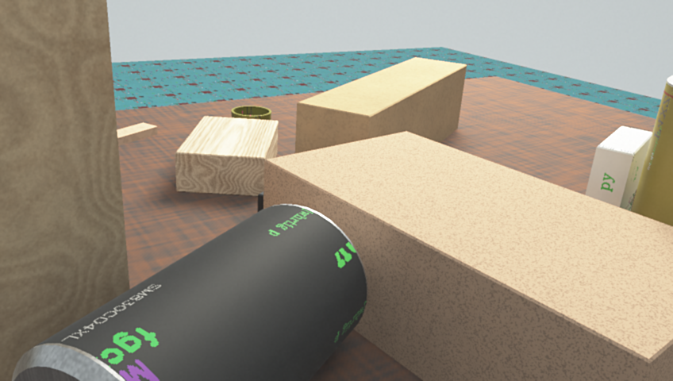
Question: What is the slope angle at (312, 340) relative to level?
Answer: 79 deg

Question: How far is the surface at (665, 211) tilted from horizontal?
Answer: 90 deg

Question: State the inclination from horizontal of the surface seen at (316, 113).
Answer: 90 deg

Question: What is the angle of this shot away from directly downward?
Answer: 68 deg

